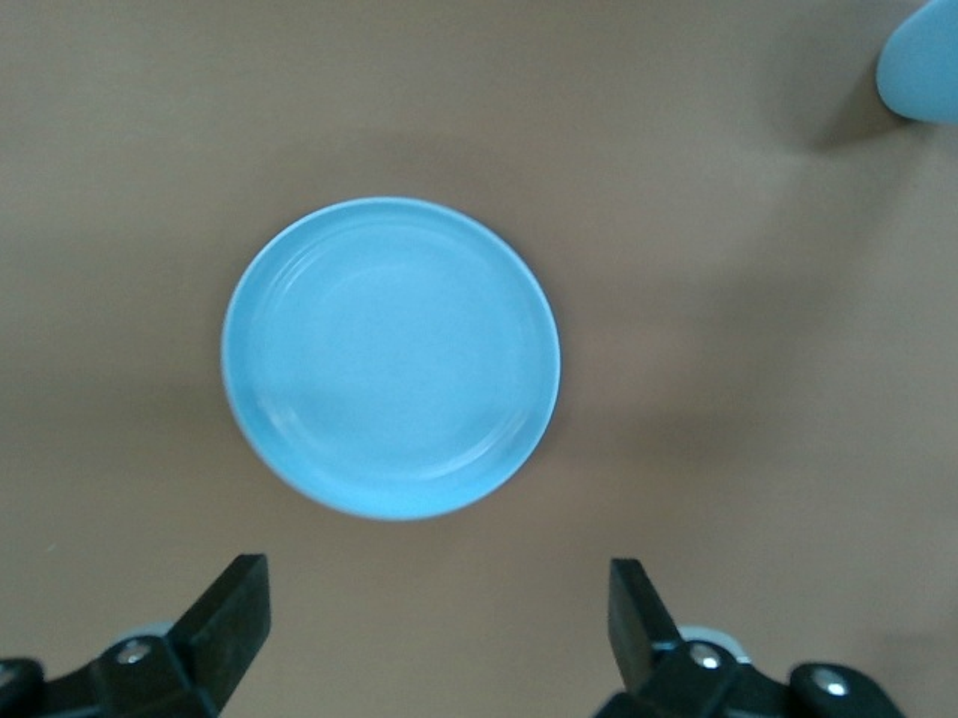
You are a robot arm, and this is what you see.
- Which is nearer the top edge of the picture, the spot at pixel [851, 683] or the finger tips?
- The finger tips are nearer the top of the picture than the spot at pixel [851, 683].
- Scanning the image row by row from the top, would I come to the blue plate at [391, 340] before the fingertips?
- Yes.
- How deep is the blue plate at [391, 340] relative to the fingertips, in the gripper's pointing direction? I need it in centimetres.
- For the fingertips to be even with the blue plate at [391, 340], the arm must advance 19.8 cm.
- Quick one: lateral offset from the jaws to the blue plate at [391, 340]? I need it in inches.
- The left-right offset of the blue plate at [391, 340] with respect to the end effector is 1.7 in left.
